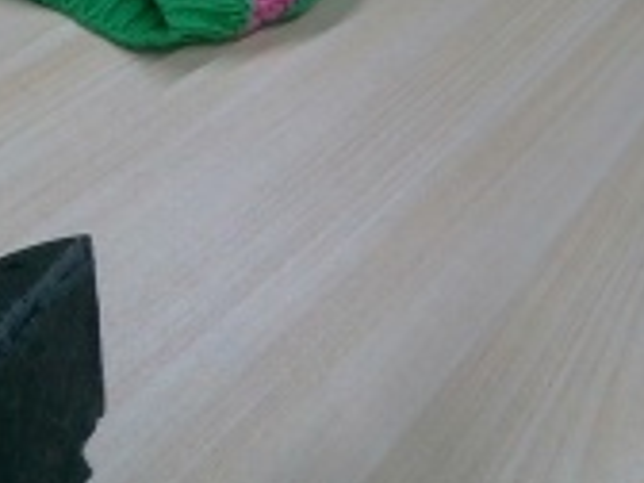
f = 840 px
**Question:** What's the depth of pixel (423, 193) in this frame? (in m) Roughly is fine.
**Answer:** 0.20m

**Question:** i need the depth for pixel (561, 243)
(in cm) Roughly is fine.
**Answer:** 20cm

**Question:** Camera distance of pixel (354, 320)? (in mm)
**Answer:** 172mm

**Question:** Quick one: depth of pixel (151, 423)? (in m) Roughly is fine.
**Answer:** 0.15m

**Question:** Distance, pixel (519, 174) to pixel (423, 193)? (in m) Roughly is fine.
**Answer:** 0.03m

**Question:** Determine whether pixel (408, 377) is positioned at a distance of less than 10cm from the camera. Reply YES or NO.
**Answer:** NO

